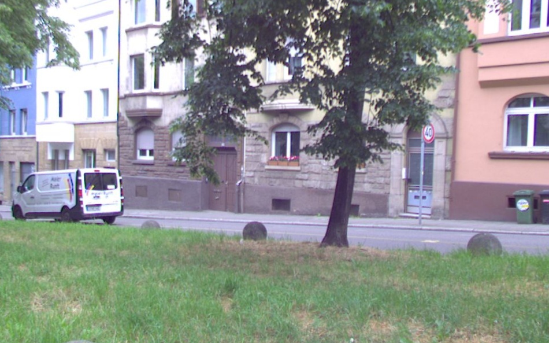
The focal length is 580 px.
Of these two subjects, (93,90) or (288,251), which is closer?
(288,251)

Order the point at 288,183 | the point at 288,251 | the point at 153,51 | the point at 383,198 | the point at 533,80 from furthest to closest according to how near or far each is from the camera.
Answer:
the point at 288,183, the point at 383,198, the point at 533,80, the point at 288,251, the point at 153,51

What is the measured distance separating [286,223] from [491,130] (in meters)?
6.98

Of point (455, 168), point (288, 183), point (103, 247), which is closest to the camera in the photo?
point (103, 247)

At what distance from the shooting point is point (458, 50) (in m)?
7.60

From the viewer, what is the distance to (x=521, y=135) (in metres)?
17.6

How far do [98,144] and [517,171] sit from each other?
21625 mm

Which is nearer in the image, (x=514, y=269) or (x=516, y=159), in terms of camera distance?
(x=514, y=269)

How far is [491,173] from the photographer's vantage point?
1765cm

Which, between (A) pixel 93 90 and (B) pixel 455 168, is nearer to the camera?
(B) pixel 455 168

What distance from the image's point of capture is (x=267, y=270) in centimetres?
720

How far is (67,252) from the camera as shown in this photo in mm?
9669

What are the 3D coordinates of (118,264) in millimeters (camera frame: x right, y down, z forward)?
(-2114, 1217, 7654)

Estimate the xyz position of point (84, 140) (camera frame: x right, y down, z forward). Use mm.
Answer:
(-10675, -1678, 31779)

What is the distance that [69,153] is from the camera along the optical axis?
108ft

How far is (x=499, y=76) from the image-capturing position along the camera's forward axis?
17200 mm

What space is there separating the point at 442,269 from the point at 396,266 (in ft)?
2.07

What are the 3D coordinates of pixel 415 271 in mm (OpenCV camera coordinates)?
(1714, 1190, 7131)

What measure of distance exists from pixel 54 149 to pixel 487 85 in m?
25.4

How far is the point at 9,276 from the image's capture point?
7478 mm

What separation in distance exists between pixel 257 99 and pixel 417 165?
12.2m

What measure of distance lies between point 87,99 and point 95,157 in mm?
3358

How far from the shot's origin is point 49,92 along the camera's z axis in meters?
32.2
